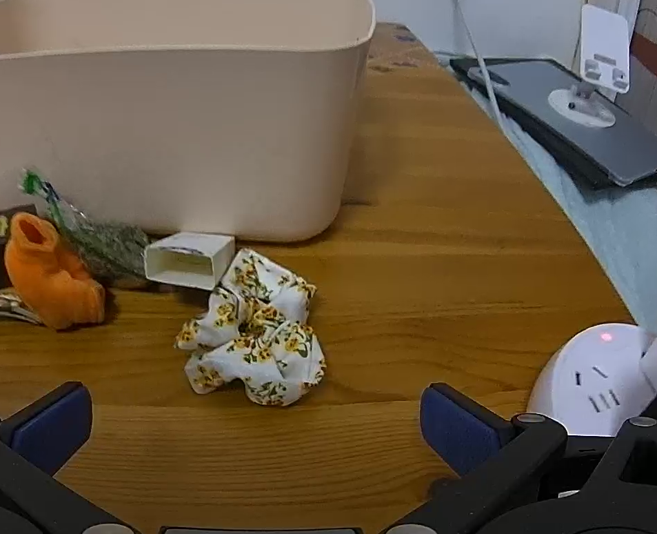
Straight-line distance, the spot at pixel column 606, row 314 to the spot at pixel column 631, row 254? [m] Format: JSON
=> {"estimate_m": 0.334}
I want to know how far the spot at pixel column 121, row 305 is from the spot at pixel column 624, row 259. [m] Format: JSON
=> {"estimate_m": 0.546}
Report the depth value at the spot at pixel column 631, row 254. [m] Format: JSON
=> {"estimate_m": 0.541}
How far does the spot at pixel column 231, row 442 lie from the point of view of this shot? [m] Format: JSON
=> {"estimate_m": 0.199}
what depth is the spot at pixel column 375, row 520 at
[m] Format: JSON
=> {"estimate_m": 0.178}
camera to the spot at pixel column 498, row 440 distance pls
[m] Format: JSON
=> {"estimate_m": 0.097}
